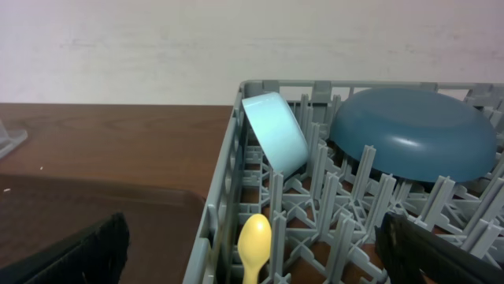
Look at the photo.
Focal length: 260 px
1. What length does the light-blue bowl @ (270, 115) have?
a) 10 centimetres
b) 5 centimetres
a
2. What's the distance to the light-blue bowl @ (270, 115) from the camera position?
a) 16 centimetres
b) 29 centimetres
b
